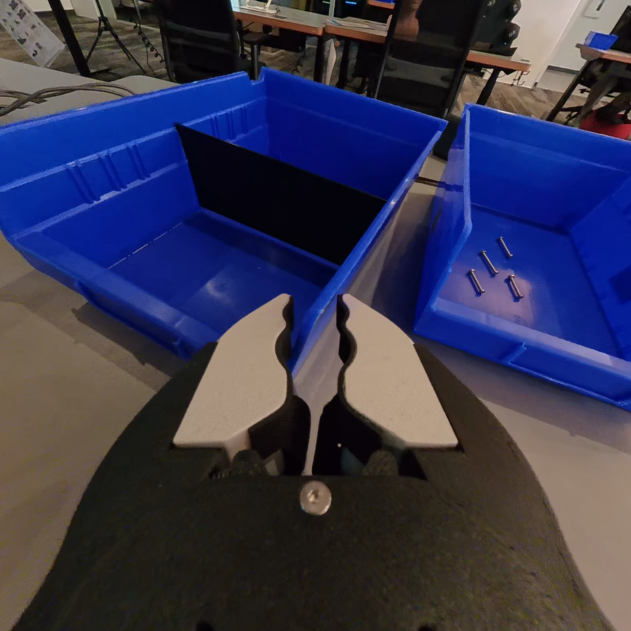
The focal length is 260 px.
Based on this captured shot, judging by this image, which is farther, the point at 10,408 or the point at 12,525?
the point at 10,408

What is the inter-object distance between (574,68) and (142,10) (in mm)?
7172

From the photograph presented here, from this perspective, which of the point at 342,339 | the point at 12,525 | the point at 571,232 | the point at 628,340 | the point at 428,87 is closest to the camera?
the point at 342,339

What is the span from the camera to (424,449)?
0.204 ft

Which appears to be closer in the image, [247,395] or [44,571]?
[247,395]

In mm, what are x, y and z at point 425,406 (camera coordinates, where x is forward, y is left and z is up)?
(72, -30, -25)

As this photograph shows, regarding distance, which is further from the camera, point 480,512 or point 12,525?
point 12,525

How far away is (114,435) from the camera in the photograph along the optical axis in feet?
0.50

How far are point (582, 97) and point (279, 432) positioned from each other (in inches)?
253.49

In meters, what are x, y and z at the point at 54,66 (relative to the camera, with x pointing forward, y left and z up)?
(2.582, 2.544, 2.431)

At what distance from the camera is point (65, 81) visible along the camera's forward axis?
1.777 ft

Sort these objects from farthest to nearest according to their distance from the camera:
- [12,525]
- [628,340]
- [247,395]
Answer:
[628,340]
[12,525]
[247,395]

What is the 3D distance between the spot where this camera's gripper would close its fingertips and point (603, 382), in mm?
190

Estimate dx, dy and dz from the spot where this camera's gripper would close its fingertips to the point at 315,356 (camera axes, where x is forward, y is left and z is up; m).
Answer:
(0.055, -0.001, -0.039)

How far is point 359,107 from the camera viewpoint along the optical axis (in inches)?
10.80

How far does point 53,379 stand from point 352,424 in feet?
0.66

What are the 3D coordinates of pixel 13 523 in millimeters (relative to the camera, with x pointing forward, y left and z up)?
(126, 144, -99)

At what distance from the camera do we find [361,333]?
0.10m

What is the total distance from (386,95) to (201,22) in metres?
1.11

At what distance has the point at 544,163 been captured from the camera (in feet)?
1.04

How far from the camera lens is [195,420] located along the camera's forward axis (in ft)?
0.22

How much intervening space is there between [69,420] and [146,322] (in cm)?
7.5

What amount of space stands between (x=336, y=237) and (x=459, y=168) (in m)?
0.11

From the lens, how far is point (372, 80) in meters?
1.70

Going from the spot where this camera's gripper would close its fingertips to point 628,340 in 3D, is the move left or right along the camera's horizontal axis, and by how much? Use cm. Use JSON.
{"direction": "right", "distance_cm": 27.7}

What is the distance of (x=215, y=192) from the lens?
261mm

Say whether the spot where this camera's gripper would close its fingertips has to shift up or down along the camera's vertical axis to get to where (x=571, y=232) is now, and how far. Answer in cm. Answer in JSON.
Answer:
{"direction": "up", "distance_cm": 10.1}
